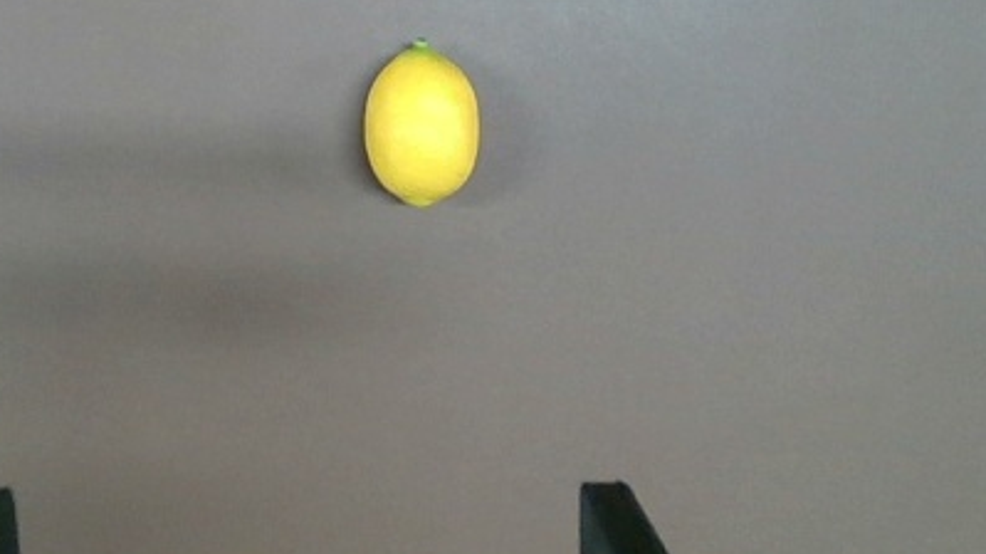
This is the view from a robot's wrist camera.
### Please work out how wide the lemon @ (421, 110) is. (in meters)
0.075

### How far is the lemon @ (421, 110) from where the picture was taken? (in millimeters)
509

